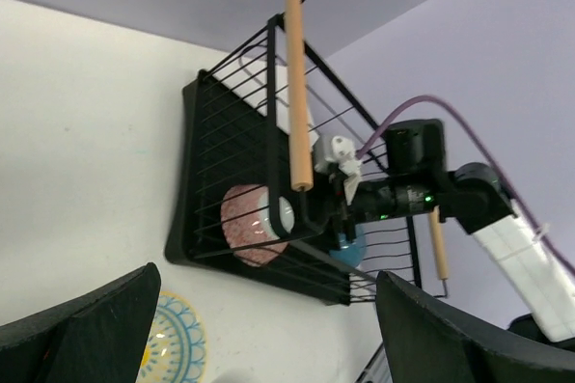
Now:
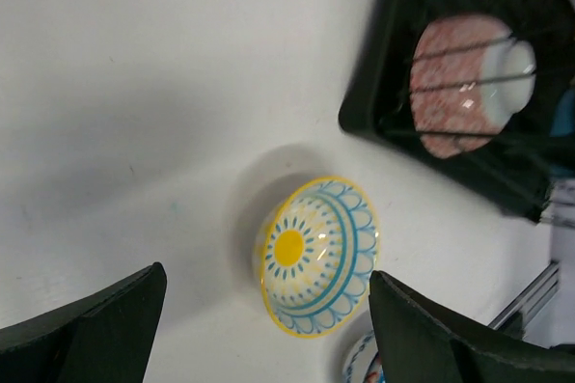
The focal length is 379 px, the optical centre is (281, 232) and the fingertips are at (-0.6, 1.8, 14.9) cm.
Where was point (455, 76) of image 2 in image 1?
[244, 209]
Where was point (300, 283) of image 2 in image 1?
[151, 380]
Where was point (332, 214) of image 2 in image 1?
[167, 321]
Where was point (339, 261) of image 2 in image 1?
[179, 357]
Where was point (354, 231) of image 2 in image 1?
[185, 330]
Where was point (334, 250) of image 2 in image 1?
[175, 349]
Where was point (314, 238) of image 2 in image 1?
[157, 343]
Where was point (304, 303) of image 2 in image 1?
out of view
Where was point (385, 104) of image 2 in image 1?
[191, 239]
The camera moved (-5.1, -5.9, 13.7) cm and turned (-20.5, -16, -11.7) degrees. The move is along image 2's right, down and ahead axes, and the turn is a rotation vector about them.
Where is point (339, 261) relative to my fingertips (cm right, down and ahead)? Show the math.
In image 1: (179, 357)
Lens distortion: small
With the camera's turn undone = (179, 357) rotated by (20.5, 16, 11.7) degrees = (282, 204)
Parallax in x = 282 − 339 = -57 px
Pixels from centre = 282 − 281 = 1 px
Depth = (focal length × move right − pixels from centre × move ahead) ÷ parallax = (379 × (-5.1) − 1 × 13.7) ÷ (-57) = (-1932.9 − 13.7) ÷ (-57) = -1946.6 ÷ (-57) = 34.2 cm
Right of the camera = (x − centre x) × depth ÷ focal length = (339 − 281) × 34.2 ÷ 379 = 5.2 cm
Down from the camera = (y − centre y) × depth ÷ focal length = (261 − 232) × 34.2 ÷ 379 = 2.6 cm
Offset = (right, down, depth) − fingertips = (5.2, 2.6, 34.2) − (-0.6, 1.8, 14.9) = (5.8, 0.8, 19.3) cm
Between the fingers? no
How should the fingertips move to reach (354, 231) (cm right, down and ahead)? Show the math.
In image 1: (185, 330)
Lens distortion: small
With the camera's turn undone = (185, 330) rotated by (20.5, 16, 11.7) degrees = (291, 182)
Parallax in x = 291 − 354 = -63 px
Pixels from centre = 291 − 281 = 10 px
Depth = (focal length × move right − pixels from centre × move ahead) ÷ parallax = (379 × (-5.1) − 10 × 13.7) ÷ (-63) = (-1932.9 − 137) ÷ (-63) = -2069.9 ÷ (-63) = 32.9 cm
Right of the camera = (x − centre x) × depth ÷ focal length = (354 − 281) × 32.9 ÷ 379 = 6.3 cm
Down from the camera = (y − centre y) × depth ÷ focal length = (231 − 232) × 32.9 ÷ 379 = -0.1 cm
Offset = (right, down, depth) − fingertips = (6.3, -0.1, 32.9) − (-0.6, 1.8, 14.9) = (6.9, -1.9, 18.0) cm
Between the fingers? no
